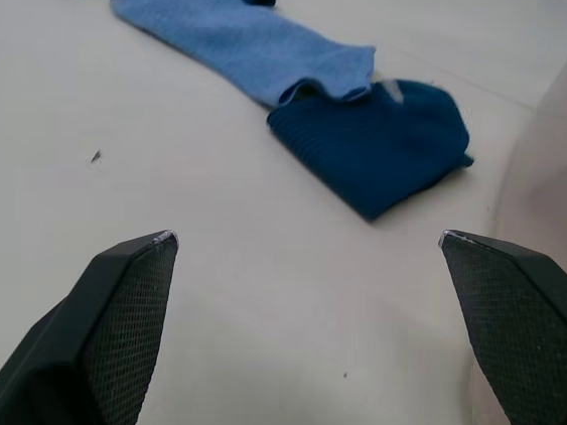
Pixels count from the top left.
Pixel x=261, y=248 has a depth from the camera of 7 in.
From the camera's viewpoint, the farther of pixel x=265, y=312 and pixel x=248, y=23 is pixel x=248, y=23.
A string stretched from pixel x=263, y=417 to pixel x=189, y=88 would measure 7 in.
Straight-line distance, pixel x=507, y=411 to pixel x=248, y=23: 11 in.
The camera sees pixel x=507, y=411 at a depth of 3 in.
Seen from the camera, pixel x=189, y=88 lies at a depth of 9 in.
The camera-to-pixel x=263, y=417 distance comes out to 5 in.
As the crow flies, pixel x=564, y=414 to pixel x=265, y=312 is 4 in.
